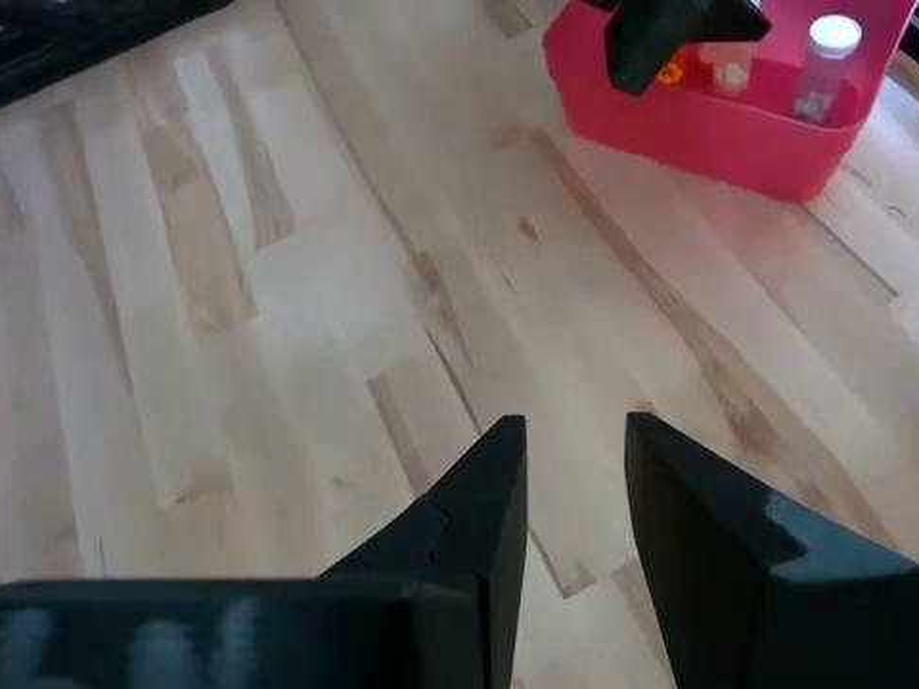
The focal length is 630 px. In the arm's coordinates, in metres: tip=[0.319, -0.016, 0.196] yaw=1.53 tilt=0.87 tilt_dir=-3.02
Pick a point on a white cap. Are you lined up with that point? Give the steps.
White cap: pixel (835, 31)
Spot straight below the gripper: (637, 591)
Error right in the picture ≈ 0.133 m
Error up in the picture ≈ 0.275 m
Picture right, in the arm's axes = (cos(yaw), sin(yaw)) = (cos(1.53), sin(1.53)) = (0.041, 0.999)
Picture up, in the arm's axes = (-sin(yaw), cos(yaw)) = (-0.999, 0.041)
Move = error right × picture right + error up × picture up = 0.133 × (0.041, 0.999) + 0.275 × (-0.999, 0.041) = (-0.269, 0.144) m
New position = tip + move = (0.319, -0.016) + (-0.269, 0.144) = (0.050, 0.128) m
Length of the move = √((-0.269)² + 0.144²) = 0.305 m
Lined up (within 0.02 m)? 0.305 ≥ 0.02, so no
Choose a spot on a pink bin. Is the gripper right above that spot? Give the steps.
Pink bin: pixel (734, 140)
Spot straight below the gripper: (637, 591)
Error right in the picture ≈ 0.073 m
Error up in the picture ≈ 0.226 m
Picture right, in the arm's axes = (cos(yaw), sin(yaw)) = (cos(1.53), sin(1.53)) = (0.041, 0.999)
Picture up, in the arm's axes = (-sin(yaw), cos(yaw)) = (-0.999, 0.041)
Move = error right × picture right + error up × picture up = 0.073 × (0.041, 0.999) + 0.226 × (-0.999, 0.041) = (-0.223, 0.082) m
New position = tip + move = (0.319, -0.016) + (-0.223, 0.082) = (0.096, 0.066) m
Length of the move = √((-0.223)² + 0.082²) = 0.238 m
Lined up (within 0.02 m)? 0.238 ≥ 0.02, so no
